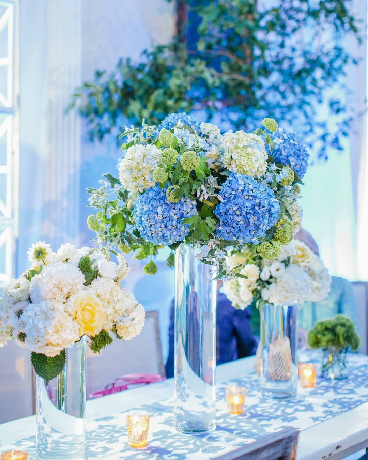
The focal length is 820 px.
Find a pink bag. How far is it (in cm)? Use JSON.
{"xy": [126, 382], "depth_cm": 261.4}
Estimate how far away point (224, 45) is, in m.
4.328
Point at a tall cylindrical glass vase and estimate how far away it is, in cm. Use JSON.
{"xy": [195, 342], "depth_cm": 208.3}
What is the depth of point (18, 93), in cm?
368.3
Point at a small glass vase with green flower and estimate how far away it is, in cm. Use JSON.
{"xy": [334, 344], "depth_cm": 256.8}
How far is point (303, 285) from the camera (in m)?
2.310
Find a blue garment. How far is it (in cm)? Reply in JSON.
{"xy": [226, 334], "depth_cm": 329.9}
